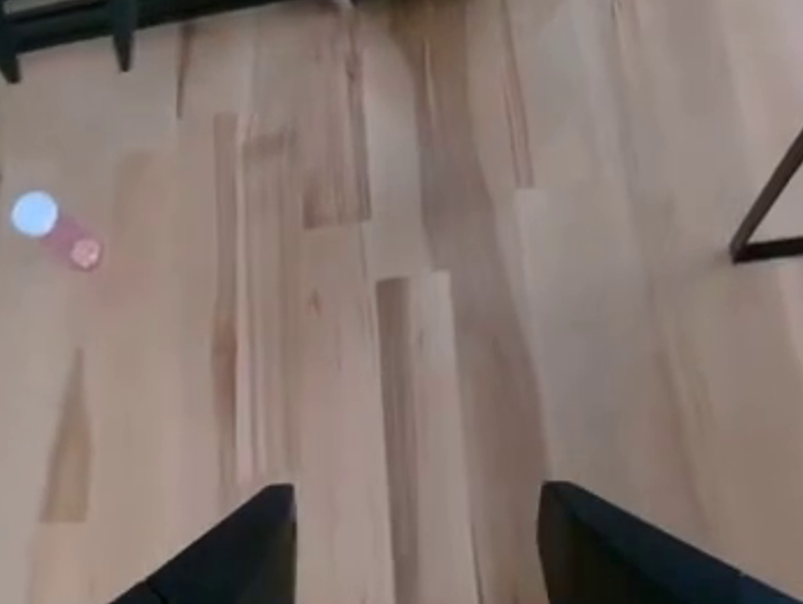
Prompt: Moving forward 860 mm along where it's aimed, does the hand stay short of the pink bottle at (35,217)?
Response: nope

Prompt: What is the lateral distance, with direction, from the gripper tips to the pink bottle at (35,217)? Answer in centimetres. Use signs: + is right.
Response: -20.2

